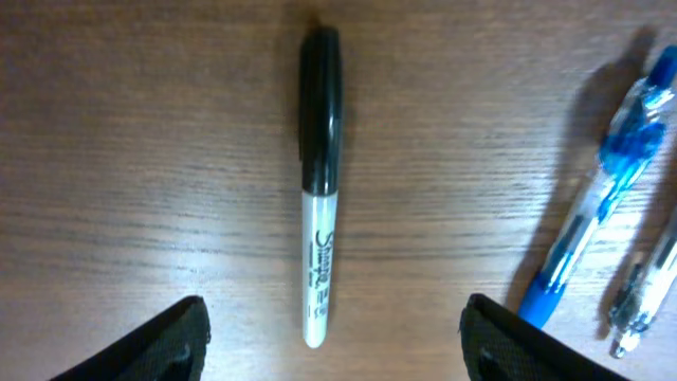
Reaching the blue pen near [633, 141] means the fingers travel 9 centimetres to the right, 4 centimetres up and 3 centimetres forward.
